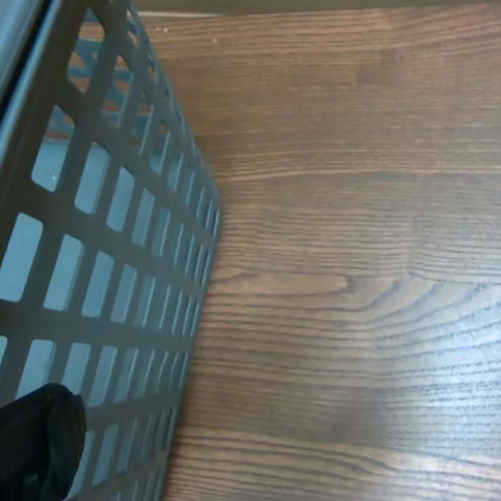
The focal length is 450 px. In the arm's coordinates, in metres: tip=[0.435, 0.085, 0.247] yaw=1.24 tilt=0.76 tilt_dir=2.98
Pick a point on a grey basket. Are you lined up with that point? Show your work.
Grey basket: pixel (57, 188)
Going straight down, the gripper lands at: (340, 394)
Gap right in the picture ~ -0.077 m
Gap up in the picture ~ 0.064 m
Picture right, in the arm's axes = (cos(yaw), sin(yaw)) = (cos(1.24), sin(1.24)) = (0.325, 0.946)
Picture up, in the arm's axes = (-sin(yaw), cos(yaw)) = (-0.946, 0.325)
Move = gap right * picture right + gap up * picture up = -0.077 * (0.325, 0.946) + 0.064 * (-0.946, 0.325) = (-0.086, -0.052) m
New position = tip + move = (0.435, 0.085) + (-0.086, -0.052) = (0.349, 0.033) m
Length of the move = sqrt((-0.086)**2 + (-0.052)**2) = 0.100 m
Lined up (within 0.02 m)? 0.100 >= 0.02, so no
